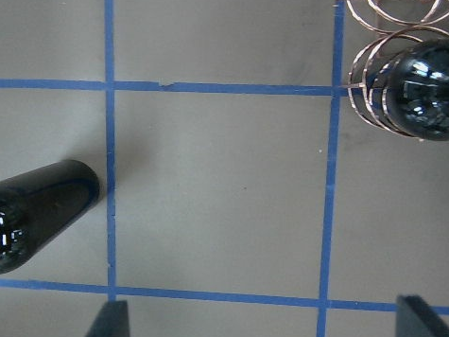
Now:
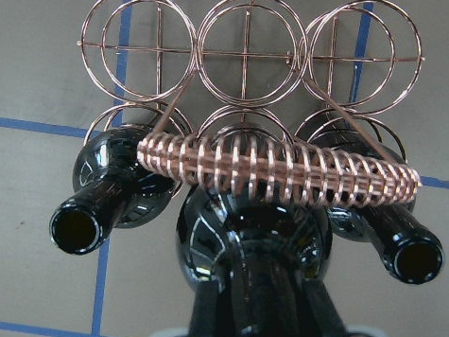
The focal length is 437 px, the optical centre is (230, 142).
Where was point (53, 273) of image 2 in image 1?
[276, 237]
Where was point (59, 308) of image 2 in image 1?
[282, 273]
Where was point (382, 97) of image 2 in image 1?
out of view
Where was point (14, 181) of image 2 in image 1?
[235, 146]
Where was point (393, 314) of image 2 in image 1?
out of view
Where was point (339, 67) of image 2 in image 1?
out of view
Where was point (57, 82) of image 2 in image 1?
[275, 42]
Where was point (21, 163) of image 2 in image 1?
[241, 127]
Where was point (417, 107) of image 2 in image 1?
out of view
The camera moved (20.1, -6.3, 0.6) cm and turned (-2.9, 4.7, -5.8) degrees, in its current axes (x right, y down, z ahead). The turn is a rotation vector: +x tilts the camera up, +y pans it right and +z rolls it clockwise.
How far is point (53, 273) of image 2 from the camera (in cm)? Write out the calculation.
Same point in image 1: (276, 237)
Lens distortion: small
Without the rotation = (276, 237) rotated by (2.9, -4.7, 5.8) degrees = (231, 216)
Parallax in x = 231 - 53 = 178 px
Pixels from centre = 231 - 230 = 1 px
Depth = (focal length * move right - pixels from centre * move ahead) / parallax = (437 * 20.1 - 1 * 0.6) / 178 = (8783.7 - 0.6) / 178 = 8783.1 / 178 = 49.3 cm
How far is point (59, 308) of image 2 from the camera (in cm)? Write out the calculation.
Same point in image 1: (282, 273)
Lens distortion: small
Without the rotation = (282, 273) rotated by (2.9, -4.7, 5.8) degrees = (233, 251)
Parallax in x = 233 - 59 = 174 px
Pixels from centre = 233 - 230 = 3 px
Depth = (focal length * move right - pixels from centre * move ahead) / parallax = (437 * 20.1 - 3 * 0.6) / 174 = (8783.7 - 1.8) / 174 = 8781.9 / 174 = 50.5 cm
